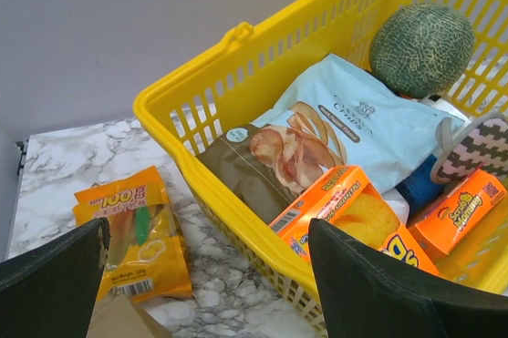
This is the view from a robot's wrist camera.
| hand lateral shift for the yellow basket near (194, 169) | 1.7cm to the left |
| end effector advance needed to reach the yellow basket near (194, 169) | 11.4cm |
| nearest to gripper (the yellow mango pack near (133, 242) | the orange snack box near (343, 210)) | the orange snack box |
